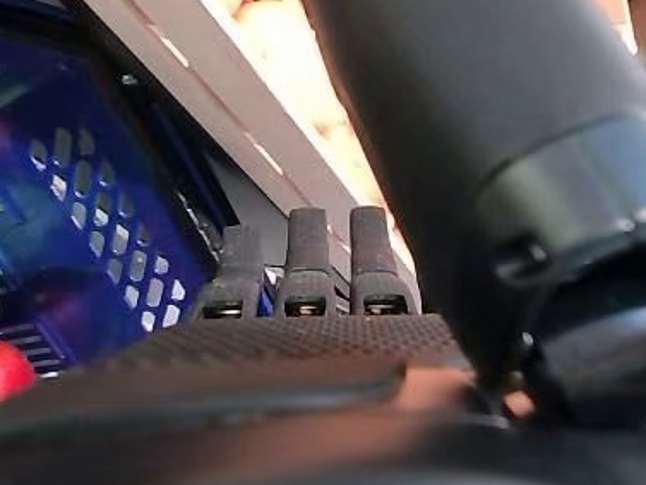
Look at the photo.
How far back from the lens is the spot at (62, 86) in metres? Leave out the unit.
0.351
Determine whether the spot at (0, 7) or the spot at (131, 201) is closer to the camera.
spot at (0, 7)
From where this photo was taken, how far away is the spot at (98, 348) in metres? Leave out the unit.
0.504
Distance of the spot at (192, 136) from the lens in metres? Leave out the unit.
0.370
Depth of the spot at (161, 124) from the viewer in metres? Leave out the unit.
0.364
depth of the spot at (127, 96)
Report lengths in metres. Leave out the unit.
0.351
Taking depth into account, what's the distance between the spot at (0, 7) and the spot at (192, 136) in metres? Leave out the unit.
0.132
